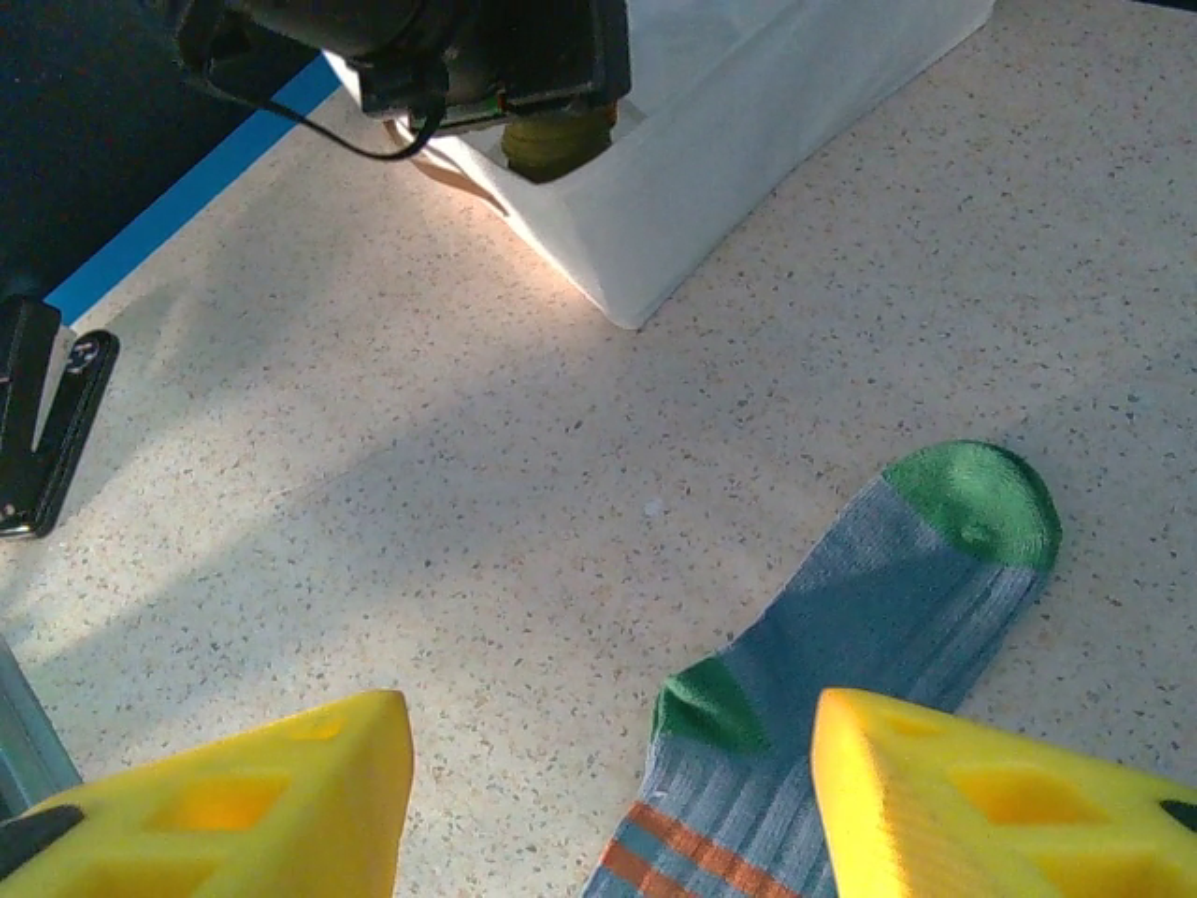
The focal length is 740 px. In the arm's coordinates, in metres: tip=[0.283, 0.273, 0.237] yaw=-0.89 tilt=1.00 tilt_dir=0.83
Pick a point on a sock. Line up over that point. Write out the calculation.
Sock: pixel (904, 599)
Going straight down, the gripper lands at: (744, 827)
Offset right in the image ≈ 0.072 m
Offset up in the image ≈ 0.082 m
Image right, in the arm's axes = (cos(yaw), sin(yaw)) = (cos(-0.89), sin(-0.89)) = (0.629, -0.777)
Image up, in the arm's axes = (-sin(yaw), cos(yaw)) = (0.777, 0.629)
Move = offset right × image right + offset up × image up = 0.072 × (0.629, -0.777) + 0.082 × (0.777, 0.629) = (0.109, -0.004) m
New position = tip + move = (0.283, 0.273) + (0.109, -0.004) = (0.392, 0.269) m
Length of the move = √(0.109² + (-0.004)²) = 0.109 m
Lined up before moving (within 0.02 m)? 0.109 ≥ 0.02, so no
